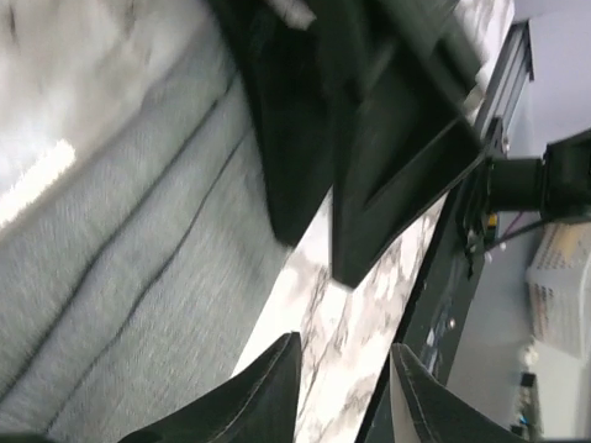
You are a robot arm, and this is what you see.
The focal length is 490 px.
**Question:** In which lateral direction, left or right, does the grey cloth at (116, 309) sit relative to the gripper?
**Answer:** left

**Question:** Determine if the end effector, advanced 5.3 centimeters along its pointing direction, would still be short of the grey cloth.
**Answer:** nope

